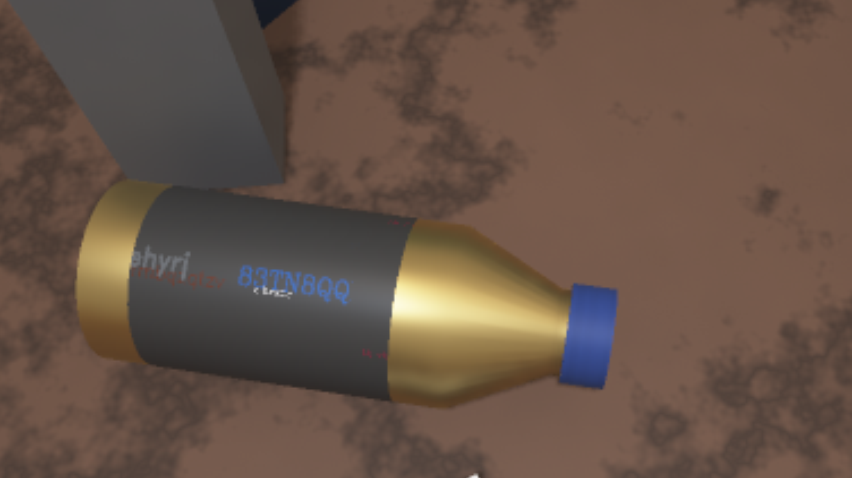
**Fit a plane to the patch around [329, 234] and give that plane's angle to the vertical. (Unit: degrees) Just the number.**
72

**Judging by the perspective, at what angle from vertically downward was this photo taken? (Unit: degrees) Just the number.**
29

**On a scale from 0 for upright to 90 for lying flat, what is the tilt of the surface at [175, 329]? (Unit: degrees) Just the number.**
35

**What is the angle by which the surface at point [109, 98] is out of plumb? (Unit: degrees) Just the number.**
0

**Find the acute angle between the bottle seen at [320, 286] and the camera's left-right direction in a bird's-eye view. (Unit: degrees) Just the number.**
11

